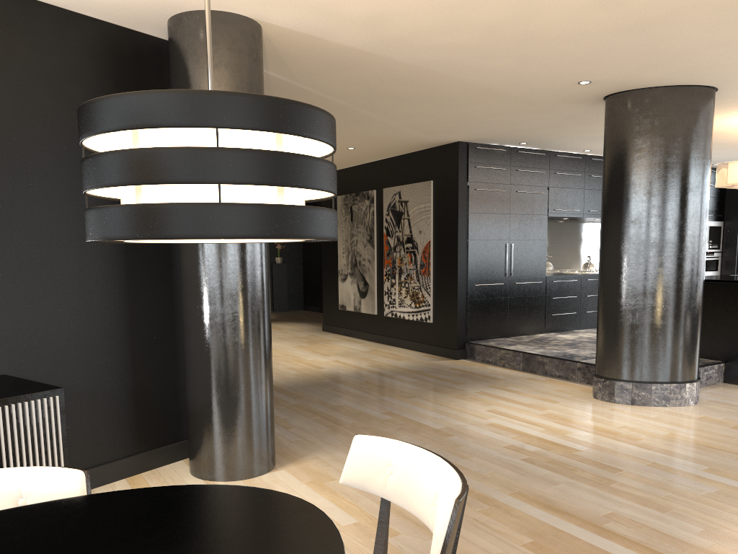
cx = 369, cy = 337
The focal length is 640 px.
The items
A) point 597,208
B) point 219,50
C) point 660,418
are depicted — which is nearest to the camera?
point 219,50

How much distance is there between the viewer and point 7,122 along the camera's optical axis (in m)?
3.30

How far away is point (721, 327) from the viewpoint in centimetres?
661

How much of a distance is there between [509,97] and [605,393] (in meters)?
2.81

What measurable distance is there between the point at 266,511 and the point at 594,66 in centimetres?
445

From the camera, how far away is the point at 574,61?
15.1 feet

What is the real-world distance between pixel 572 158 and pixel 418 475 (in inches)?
318

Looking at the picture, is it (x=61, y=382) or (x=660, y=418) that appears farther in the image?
(x=660, y=418)

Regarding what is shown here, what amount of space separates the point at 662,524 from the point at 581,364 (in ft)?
11.7

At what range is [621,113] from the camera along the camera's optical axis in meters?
5.51

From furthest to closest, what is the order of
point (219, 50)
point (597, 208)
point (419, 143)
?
1. point (597, 208)
2. point (419, 143)
3. point (219, 50)

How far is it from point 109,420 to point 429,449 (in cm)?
213

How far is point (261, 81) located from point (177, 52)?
49 cm

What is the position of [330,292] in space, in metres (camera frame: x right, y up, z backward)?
(-0.67, 0.79, -11.03)

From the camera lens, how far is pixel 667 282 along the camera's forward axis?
551cm

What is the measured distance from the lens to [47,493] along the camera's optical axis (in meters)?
1.74

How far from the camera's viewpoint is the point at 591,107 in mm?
6067

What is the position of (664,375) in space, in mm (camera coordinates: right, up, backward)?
(2608, -331, -5623)

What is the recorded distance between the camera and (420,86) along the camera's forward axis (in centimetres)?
523

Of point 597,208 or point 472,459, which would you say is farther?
point 597,208

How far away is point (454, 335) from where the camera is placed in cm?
822

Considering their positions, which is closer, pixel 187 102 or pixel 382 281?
pixel 187 102

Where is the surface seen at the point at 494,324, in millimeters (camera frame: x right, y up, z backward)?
(1661, 173, -8454)
